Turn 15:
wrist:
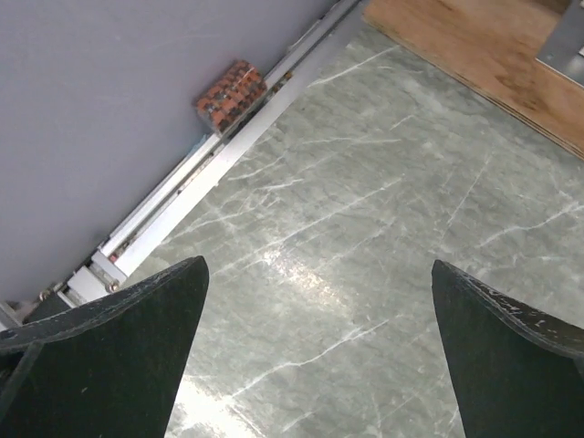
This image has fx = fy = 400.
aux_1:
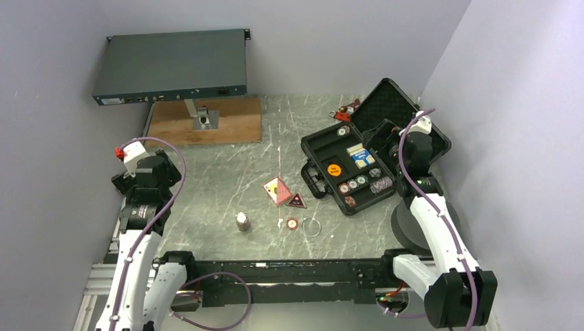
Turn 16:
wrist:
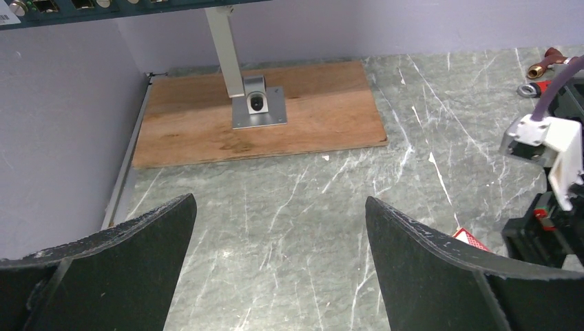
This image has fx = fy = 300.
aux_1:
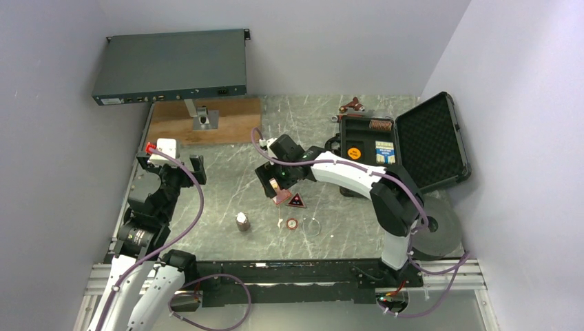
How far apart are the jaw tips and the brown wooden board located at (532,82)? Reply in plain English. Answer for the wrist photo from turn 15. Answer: approx 13.8 in
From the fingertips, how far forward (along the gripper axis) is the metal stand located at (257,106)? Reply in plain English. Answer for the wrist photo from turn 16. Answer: Roughly 12.9 in ahead of the tips.
